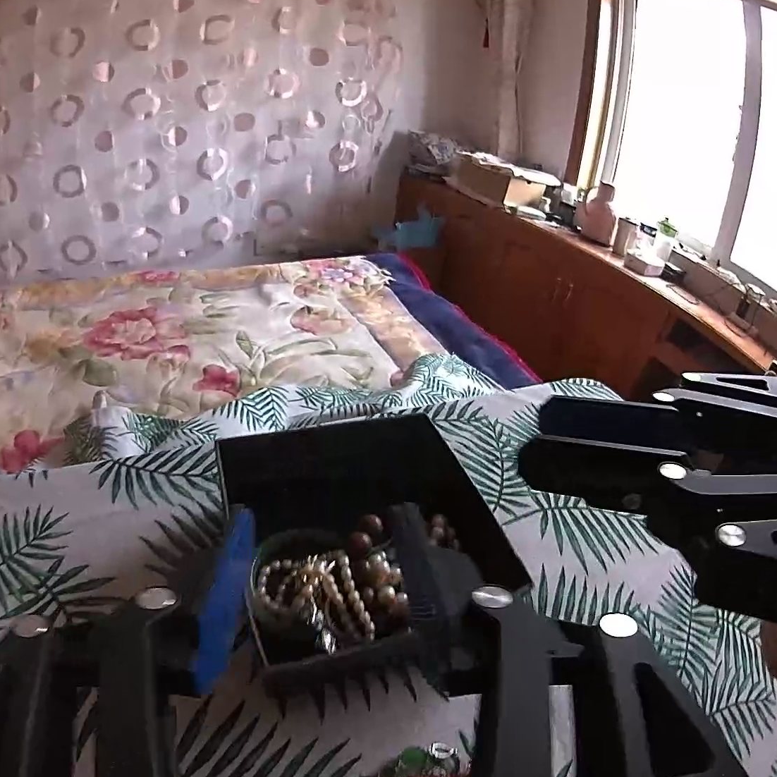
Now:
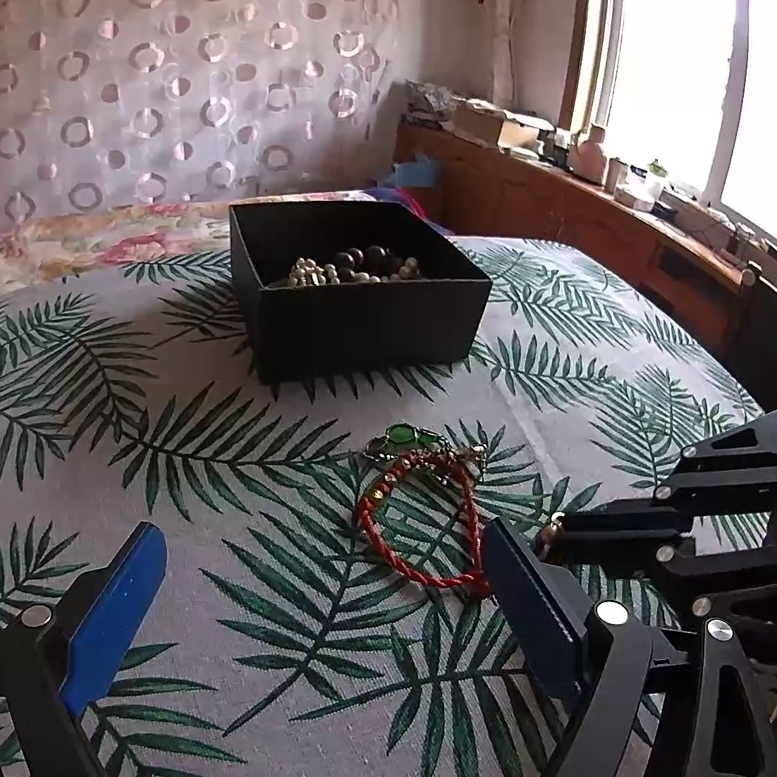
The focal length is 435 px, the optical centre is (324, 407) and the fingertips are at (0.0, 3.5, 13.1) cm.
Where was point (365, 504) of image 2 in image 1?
out of view
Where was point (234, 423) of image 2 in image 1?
[242, 747]
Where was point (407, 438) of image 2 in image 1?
[419, 761]
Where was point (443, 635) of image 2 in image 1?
out of view
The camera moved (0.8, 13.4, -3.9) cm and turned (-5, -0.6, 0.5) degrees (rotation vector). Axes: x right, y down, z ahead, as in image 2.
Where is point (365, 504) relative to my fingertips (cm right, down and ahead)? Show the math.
Match in image 1: out of view, so can't triangulate
Estimated depth ≈ 17.0 cm
Right of the camera = (x − centre x) × depth ÷ focal length = (365 − 324) × 17.0 ÷ 435 = 1.6 cm
Down from the camera = (y − centre y) × depth ÷ focal length = (504 − 407) × 17.0 ÷ 435 = 3.8 cm
Offset = (right, down, depth) − fingertips = (1.6, 3.8, 17.0) − (0.0, 3.5, 13.1) = (1.6, 0.3, 3.9) cm
If I closed now, would that point be between the fingertips? no
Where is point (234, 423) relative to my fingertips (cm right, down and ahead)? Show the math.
Match in image 1: (242, 747)
Lens distortion: too large to triangulate
Estimated depth ≈ 20.3 cm
Right of the camera = (x − centre x) × depth ÷ focal length = (234 − 324) × 20.3 ÷ 435 = -4.2 cm
Down from the camera = (y − centre y) × depth ÷ focal length = (423 − 407) × 20.3 ÷ 435 = 0.7 cm
Offset = (right, down, depth) − fingertips = (-4.2, 0.7, 20.3) − (0.0, 3.5, 13.1) = (-4.2, -2.8, 7.2) cm
If I closed now, would that point be between the fingertips? no
